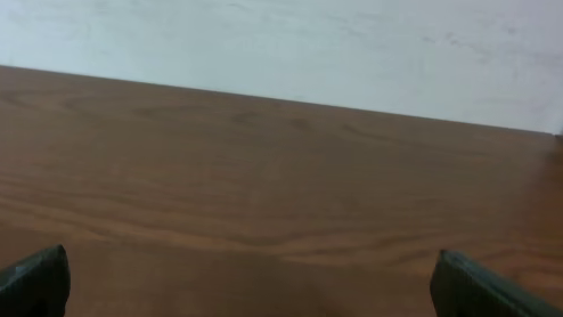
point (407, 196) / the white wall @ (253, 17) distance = 12.8 inches
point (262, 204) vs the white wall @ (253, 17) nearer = Point (262, 204)
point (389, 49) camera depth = 22.4 inches
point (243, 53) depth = 22.1 inches
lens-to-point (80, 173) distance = 14.7 inches
